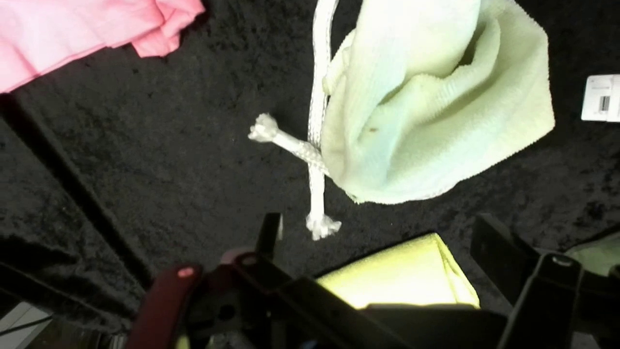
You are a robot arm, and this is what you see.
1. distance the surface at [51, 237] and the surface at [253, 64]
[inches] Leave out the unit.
11.9
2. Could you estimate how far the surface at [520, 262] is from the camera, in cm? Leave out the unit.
12.5
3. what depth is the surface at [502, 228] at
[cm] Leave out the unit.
14.0
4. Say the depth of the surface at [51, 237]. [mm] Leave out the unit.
386
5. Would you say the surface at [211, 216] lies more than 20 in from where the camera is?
No
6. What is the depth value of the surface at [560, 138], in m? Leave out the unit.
0.277
